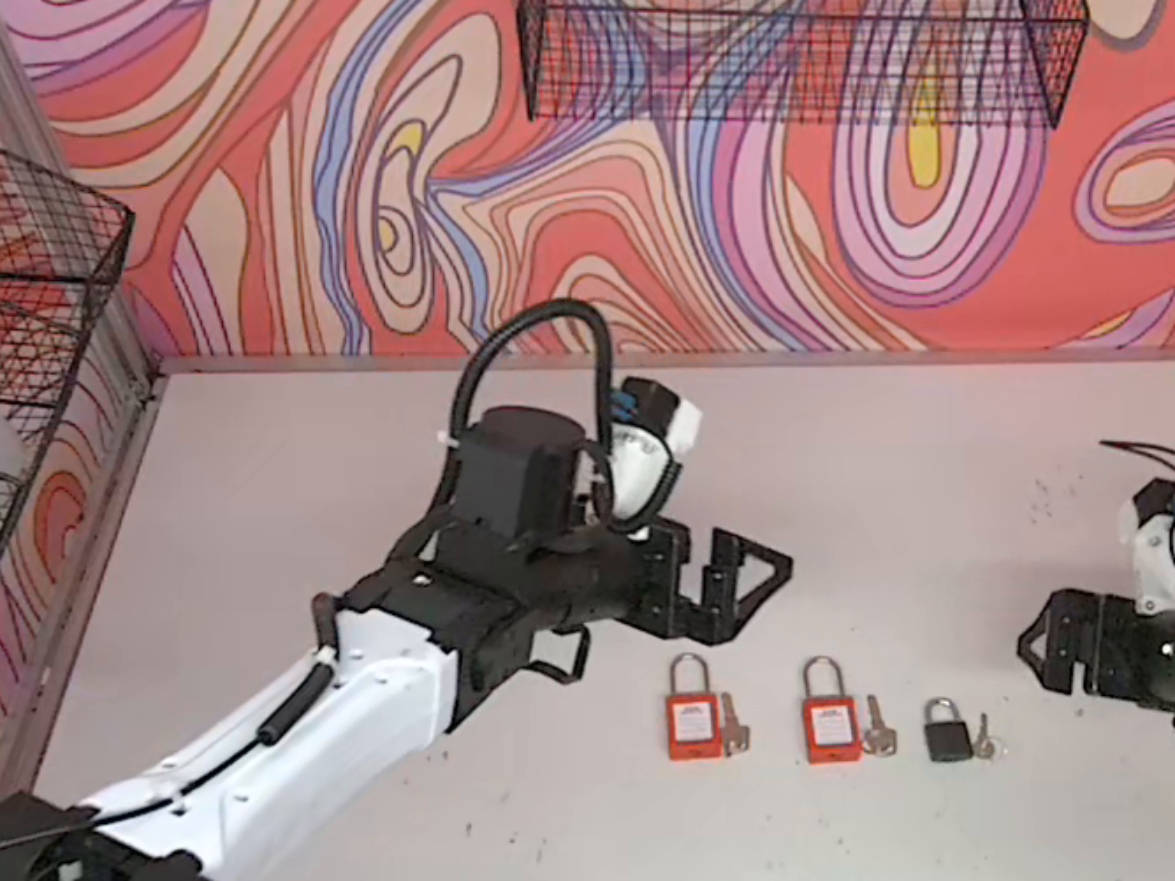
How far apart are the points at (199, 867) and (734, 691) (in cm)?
57.9
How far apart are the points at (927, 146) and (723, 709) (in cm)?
51.5
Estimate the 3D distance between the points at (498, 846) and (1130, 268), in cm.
77.7
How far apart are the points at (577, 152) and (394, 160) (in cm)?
15.8
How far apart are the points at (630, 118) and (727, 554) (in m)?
0.51
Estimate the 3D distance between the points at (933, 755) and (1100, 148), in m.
0.55
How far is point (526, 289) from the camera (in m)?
1.22
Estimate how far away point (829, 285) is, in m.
1.23
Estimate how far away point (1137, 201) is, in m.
1.17
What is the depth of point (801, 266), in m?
1.21
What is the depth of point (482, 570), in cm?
67.7
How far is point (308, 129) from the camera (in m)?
1.09
